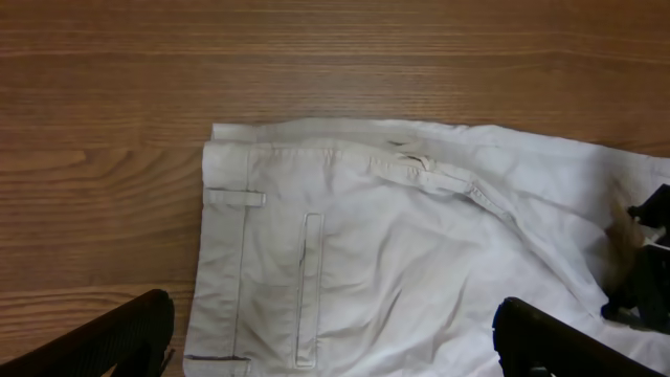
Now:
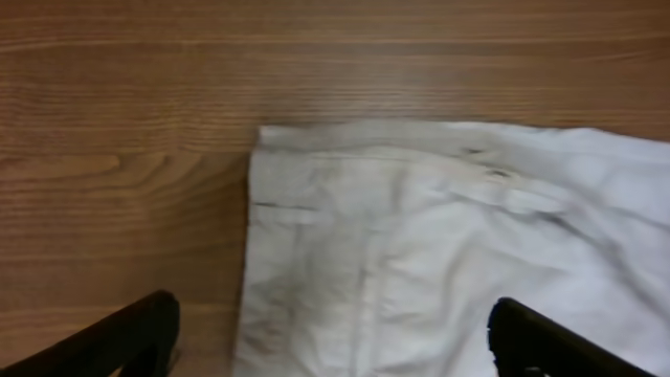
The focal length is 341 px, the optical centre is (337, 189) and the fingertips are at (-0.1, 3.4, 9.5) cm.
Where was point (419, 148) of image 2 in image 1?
[349, 139]
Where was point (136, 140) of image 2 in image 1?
[102, 137]
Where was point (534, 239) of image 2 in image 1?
[450, 216]
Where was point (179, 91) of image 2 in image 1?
[142, 95]
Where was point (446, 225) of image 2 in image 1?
[376, 206]
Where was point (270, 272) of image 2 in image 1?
[222, 250]
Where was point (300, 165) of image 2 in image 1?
[246, 154]
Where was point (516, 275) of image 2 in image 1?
[436, 249]
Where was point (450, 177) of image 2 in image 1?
[375, 163]
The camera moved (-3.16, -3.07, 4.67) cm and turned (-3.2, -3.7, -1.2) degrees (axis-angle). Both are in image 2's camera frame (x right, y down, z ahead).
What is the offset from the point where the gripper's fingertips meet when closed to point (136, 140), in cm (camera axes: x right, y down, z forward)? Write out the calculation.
Match in image 1: (102, 137)
Lens distortion: small
With the camera's turn undone = (102, 137) rotated by (3.2, 3.7, 1.2) degrees = (132, 115)
Parallax in y = 115 - 140 = -25 px
Pixels from centre = 115 - 189 = -74 px
Depth = (focal length * move down - pixels from centre * move ahead) / parallax = (341 * (-3.07) - (-74) * 4.67) / (-25) = (-1046.87 - (-345.58)) / (-25) = -701.29 / (-25) = 28.1 cm
Right of the camera ≈ -16.7 cm
Down from the camera ≈ -4.1 cm
Offset = (right, down, depth) - fingertips = (-16.7, -4.1, 28.1) - (-0.1, 3.4, 9.5) = (-16.6, -7.5, 18.6) cm
Would closing now pinch that exact spot? no
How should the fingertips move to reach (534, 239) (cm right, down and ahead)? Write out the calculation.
Match in image 1: (450, 216)
Lens distortion: small
With the camera's turn undone = (450, 216) rotated by (3.2, 3.7, 1.2) degrees = (474, 200)
Parallax in x = 474 - 534 = -60 px
Pixels from centre = 474 - 337 = 137 px
Depth = (focal length * move right - pixels from centre * move ahead) / parallax = (341 * (-3.16) - 137 * 4.67) / (-60) = (-1077.56 - 639.79) / (-60) = -1717.35 / (-60) = 28.6 cm
Right of the camera ≈ 16.7 cm
Down from the camera ≈ 4.2 cm
Offset = (right, down, depth) - fingertips = (16.7, 4.2, 28.6) - (-0.1, 3.4, 9.5) = (16.8, 0.8, 19.1) cm
Would closing now pinch that exact spot? no
